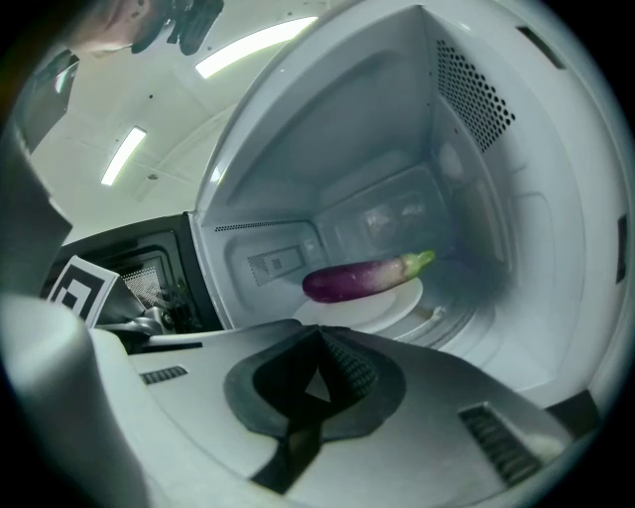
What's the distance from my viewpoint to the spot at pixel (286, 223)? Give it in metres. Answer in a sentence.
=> From the viewpoint of this photo, the spot at pixel (286, 223) is 0.296 m away.
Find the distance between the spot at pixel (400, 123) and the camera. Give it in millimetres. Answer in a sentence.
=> The spot at pixel (400, 123) has a depth from the camera of 105 mm.
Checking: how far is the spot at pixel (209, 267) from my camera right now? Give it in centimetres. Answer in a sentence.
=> The depth of the spot at pixel (209, 267) is 17.1 cm.
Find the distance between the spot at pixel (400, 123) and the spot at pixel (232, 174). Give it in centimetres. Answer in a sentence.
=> The 3D distance between the spot at pixel (400, 123) and the spot at pixel (232, 174) comes to 15.8 cm.
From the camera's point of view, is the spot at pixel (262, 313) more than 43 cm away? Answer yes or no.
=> no
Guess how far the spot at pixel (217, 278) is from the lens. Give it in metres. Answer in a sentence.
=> The spot at pixel (217, 278) has a depth from the camera of 0.173 m.
